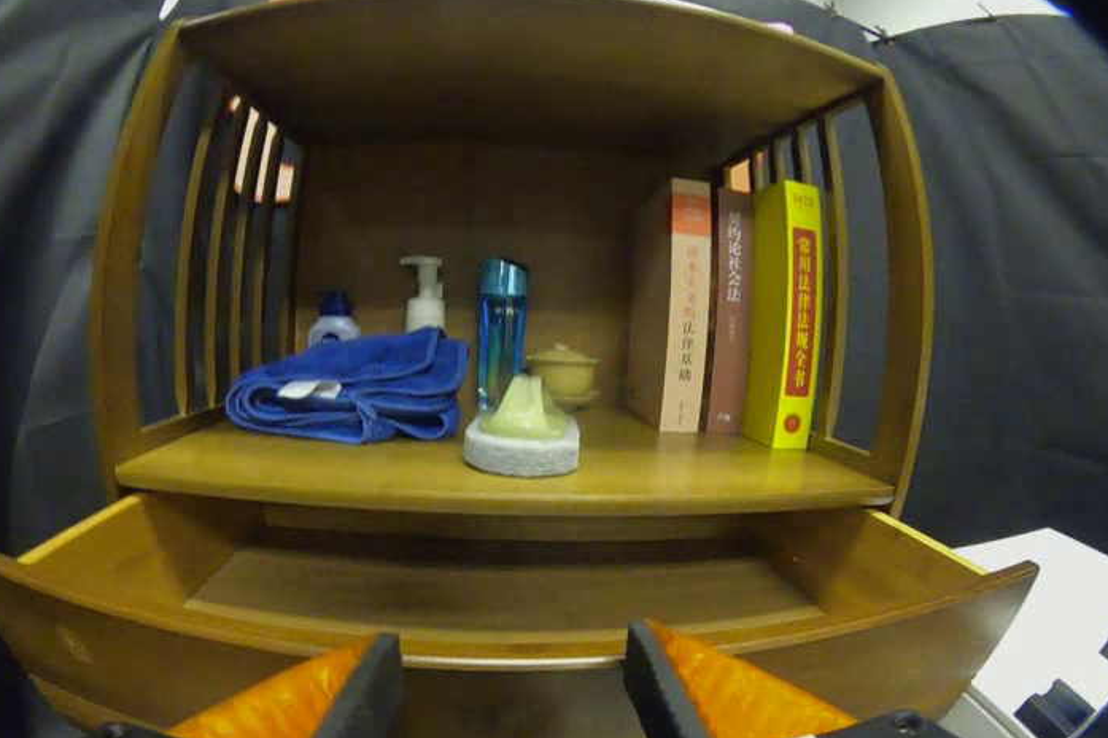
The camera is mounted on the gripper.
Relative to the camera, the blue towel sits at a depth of 392 millimeters.
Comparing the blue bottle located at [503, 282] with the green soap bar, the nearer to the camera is the green soap bar.
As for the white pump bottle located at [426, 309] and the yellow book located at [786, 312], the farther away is the white pump bottle.
